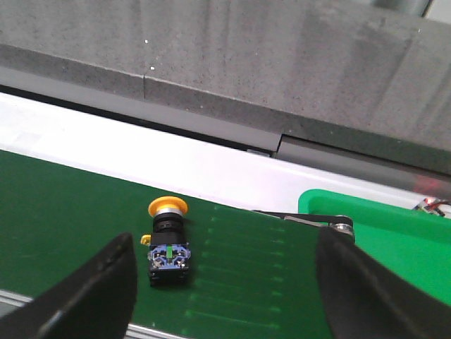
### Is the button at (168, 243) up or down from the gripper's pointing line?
down

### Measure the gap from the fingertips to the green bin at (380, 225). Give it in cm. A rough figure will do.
43

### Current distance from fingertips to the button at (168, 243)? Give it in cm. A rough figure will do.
19

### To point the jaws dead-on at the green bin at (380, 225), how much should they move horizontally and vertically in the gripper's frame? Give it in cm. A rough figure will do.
21 to the right, 18 down

